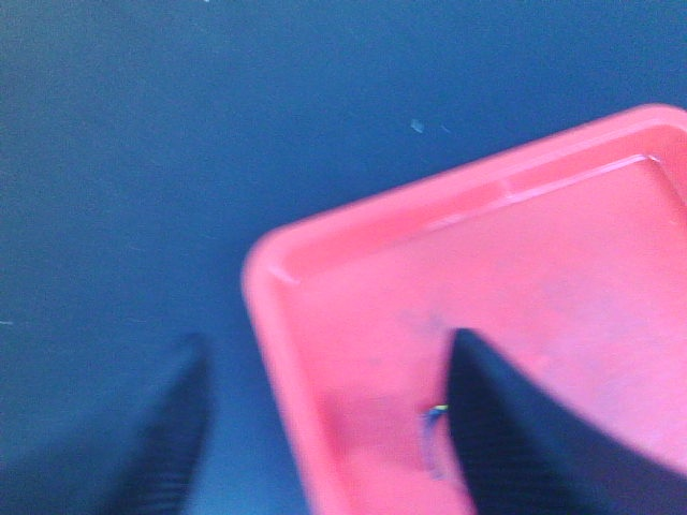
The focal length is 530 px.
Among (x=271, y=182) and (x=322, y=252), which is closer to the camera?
(x=322, y=252)

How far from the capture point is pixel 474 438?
7.7 cm

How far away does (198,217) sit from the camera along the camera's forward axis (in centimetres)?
40.0

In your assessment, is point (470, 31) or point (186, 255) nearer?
point (186, 255)

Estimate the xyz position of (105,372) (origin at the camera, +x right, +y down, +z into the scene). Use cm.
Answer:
(-15.6, 9.4, 36.3)

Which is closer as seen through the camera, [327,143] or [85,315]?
[85,315]

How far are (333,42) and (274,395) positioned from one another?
0.960 ft

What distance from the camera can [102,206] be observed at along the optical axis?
0.404 meters

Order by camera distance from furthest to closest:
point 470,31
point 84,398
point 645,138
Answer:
point 470,31, point 645,138, point 84,398

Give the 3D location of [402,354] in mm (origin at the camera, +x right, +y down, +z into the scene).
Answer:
(46, 81, 360)

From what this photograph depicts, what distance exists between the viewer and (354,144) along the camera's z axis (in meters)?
0.418

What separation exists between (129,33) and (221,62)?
88 millimetres

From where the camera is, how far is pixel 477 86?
1.424ft

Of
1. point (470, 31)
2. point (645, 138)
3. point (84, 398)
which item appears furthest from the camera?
point (470, 31)

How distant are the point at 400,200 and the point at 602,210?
0.504ft

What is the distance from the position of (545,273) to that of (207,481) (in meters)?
0.265

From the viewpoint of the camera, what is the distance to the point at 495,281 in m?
0.376

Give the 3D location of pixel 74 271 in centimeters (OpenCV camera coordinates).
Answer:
(-18.9, 2.7, 38.7)

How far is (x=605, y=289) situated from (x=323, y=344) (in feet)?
0.657

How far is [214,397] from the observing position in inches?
13.41

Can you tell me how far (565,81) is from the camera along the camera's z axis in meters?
0.434

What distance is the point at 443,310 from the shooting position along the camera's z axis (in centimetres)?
37.0

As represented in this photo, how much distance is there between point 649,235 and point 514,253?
0.099 m
